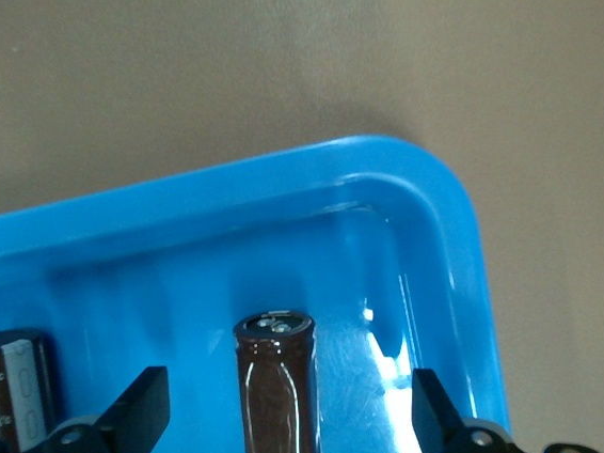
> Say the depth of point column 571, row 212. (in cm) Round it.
approximately 16 cm
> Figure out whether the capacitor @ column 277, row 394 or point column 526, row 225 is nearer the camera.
the capacitor @ column 277, row 394
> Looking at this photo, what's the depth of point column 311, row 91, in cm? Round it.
approximately 16 cm
